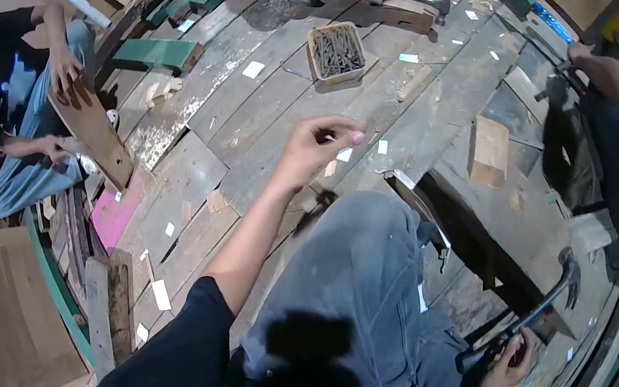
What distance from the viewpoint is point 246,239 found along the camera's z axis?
333 mm

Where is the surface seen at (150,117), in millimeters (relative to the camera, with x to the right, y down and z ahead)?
(-503, -245, 711)

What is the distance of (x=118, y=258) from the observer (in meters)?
0.68

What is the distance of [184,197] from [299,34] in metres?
0.55

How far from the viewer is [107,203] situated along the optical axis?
0.72 metres

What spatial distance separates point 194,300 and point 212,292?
3.1 cm

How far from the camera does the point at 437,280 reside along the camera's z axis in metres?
0.50

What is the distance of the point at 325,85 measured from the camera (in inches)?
23.94

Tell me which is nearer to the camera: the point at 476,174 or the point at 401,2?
the point at 476,174

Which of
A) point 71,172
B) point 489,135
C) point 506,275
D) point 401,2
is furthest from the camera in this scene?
point 71,172

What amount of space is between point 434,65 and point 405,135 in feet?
0.77

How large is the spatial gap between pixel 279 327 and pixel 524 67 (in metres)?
0.93

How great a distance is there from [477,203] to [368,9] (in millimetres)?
615

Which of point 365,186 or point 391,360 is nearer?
point 391,360

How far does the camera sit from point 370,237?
302mm

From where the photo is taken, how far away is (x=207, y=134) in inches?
25.68

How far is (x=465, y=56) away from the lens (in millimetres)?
575

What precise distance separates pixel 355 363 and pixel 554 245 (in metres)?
0.45

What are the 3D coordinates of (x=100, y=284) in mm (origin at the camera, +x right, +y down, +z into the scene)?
(-609, 256, 563)

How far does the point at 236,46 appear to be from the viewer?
69.3 cm

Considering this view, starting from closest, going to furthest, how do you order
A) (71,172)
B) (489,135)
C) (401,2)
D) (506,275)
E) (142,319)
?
(489,135)
(506,275)
(401,2)
(142,319)
(71,172)

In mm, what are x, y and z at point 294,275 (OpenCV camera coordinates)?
(-20, 109, 344)

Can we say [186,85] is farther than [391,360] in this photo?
Yes
